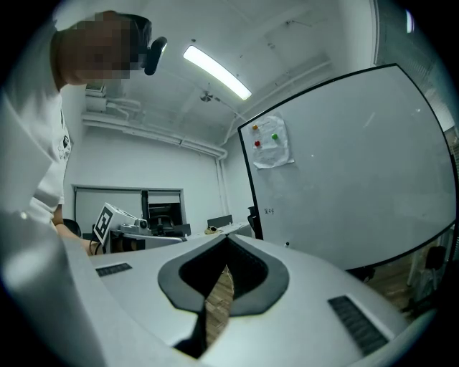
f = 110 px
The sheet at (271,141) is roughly 189 mm across.
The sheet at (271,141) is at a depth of 534 mm.
